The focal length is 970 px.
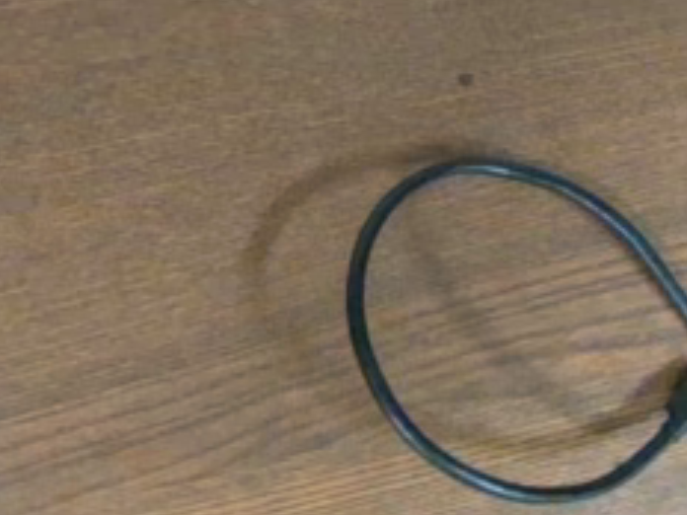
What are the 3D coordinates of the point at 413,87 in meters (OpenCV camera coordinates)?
(0.025, -0.061, 0.343)

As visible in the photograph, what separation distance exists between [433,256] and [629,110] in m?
0.091

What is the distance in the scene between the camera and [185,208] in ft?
1.087

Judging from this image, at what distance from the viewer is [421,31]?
1.135 feet

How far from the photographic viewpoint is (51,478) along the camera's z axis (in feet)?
1.039

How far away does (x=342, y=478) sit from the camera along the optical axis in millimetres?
324

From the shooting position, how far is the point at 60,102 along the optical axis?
0.333m

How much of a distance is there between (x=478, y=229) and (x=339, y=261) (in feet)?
0.166

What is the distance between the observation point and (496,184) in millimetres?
341

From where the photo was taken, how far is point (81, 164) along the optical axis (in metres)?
0.330

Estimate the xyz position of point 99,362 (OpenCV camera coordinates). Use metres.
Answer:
(-0.081, 0.035, 0.323)

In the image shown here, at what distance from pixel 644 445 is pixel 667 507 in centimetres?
2.2

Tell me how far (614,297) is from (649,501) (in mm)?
71

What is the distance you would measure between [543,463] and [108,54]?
20.7 centimetres

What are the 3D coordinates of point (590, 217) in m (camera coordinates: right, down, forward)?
(0.089, -0.015, 0.342)

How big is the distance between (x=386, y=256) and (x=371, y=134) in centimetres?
4.3

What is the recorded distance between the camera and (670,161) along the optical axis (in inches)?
13.66

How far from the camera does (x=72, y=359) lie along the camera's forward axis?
32.2 centimetres
